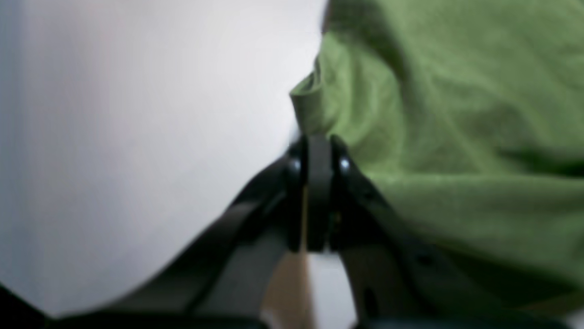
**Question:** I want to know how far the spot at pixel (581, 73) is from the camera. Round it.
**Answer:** I'd say 0.17 metres.

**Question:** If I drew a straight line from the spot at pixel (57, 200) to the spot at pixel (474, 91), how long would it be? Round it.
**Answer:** It's about 0.24 metres.

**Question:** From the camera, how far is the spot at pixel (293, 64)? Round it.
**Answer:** The spot at pixel (293, 64) sits about 0.17 metres away.

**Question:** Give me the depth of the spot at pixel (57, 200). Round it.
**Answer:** It's about 0.16 metres away.

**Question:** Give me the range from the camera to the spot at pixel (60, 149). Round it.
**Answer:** It's 0.16 metres away.

